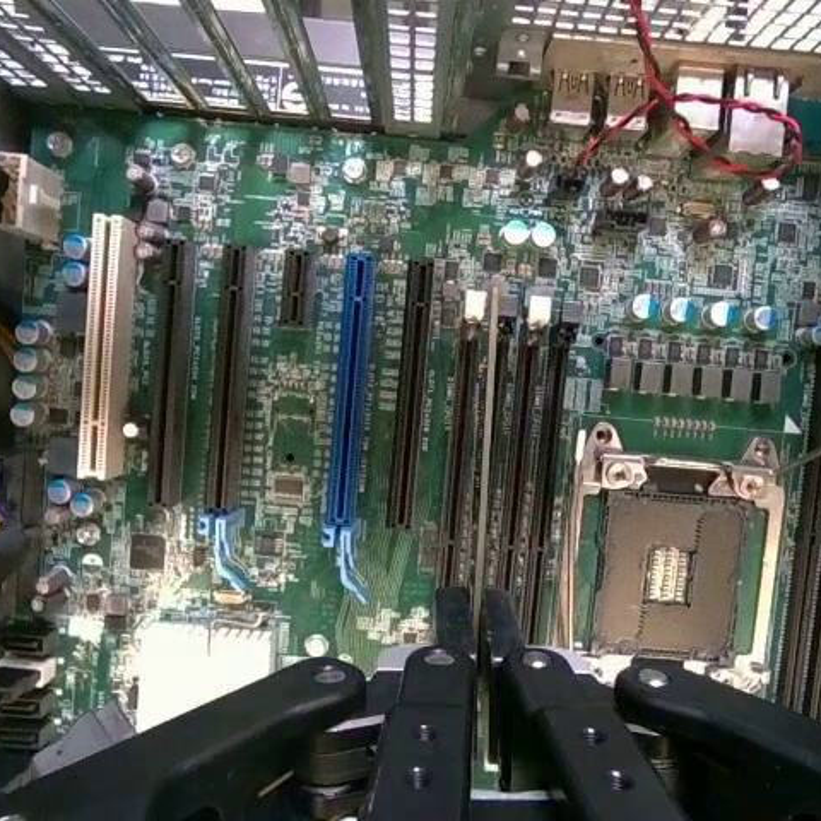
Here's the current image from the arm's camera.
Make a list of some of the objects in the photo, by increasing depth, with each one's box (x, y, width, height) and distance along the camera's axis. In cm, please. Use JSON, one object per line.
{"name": "white PCI slot", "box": [77, 214, 60, 265], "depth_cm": 21.0}
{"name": "black expansion slot", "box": [204, 246, 53, 265], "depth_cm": 21.6}
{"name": "blue capacitor", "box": [62, 233, 29, 27], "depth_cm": 21.6}
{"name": "black expansion slot", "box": [522, 322, 56, 321], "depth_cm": 21.6}
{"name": "blue capacitor", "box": [60, 262, 29, 25], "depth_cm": 21.7}
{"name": "blue capacitor", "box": [12, 347, 41, 28], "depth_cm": 21.7}
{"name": "black expansion slot", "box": [147, 241, 50, 265], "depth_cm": 21.8}
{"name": "black expansion slot", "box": [486, 316, 31, 271], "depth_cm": 21.8}
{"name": "black RAM slot", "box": [279, 250, 36, 78], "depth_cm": 21.9}
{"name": "blue capacitor", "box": [46, 477, 33, 28], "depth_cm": 22.1}
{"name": "black expansion slot", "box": [387, 260, 47, 269], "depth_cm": 22.1}
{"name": "blue capacitor", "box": [68, 487, 36, 31], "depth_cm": 22.1}
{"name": "blue expansion slot", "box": [323, 251, 52, 353], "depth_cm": 22.2}
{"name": "black RAM slot", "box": [498, 328, 42, 264], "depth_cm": 22.4}
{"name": "black expansion slot", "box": [440, 322, 39, 265], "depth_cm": 22.7}

